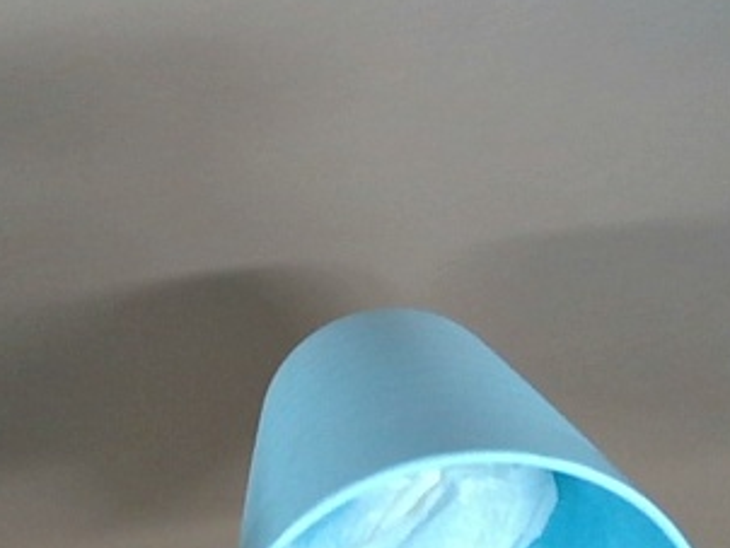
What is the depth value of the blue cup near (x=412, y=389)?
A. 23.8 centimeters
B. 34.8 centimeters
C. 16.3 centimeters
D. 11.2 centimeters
C. 16.3 centimeters
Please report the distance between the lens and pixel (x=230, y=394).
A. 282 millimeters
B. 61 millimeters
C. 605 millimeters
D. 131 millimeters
A. 282 millimeters
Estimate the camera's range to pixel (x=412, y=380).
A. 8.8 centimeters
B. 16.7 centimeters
B. 16.7 centimeters
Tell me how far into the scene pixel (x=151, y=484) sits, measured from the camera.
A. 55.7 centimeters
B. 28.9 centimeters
B. 28.9 centimeters
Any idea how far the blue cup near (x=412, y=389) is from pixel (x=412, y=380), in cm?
0.5 centimeters
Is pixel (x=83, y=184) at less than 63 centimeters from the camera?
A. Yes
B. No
A. Yes
